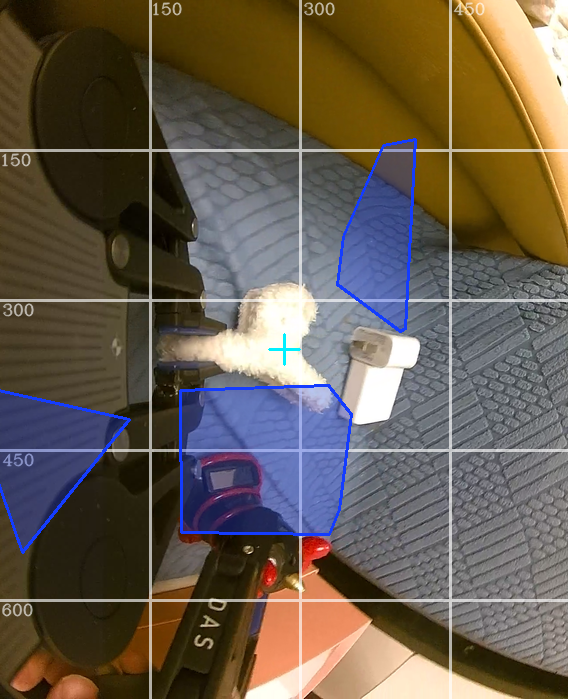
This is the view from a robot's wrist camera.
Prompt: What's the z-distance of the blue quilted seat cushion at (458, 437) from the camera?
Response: ~26.1 cm

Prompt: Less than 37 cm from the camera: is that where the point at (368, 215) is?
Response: yes

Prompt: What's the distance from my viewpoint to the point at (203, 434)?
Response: ~21.4 cm

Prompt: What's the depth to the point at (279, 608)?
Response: ~25.6 cm

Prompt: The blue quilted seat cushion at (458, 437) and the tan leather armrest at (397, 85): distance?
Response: ~27.3 cm

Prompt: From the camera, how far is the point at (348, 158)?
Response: ~21.5 cm

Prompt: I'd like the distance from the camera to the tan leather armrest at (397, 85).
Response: ~11.8 cm

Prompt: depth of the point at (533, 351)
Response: ~21.9 cm

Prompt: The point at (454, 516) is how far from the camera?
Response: ~24.9 cm

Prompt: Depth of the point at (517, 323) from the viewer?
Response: ~23.3 cm

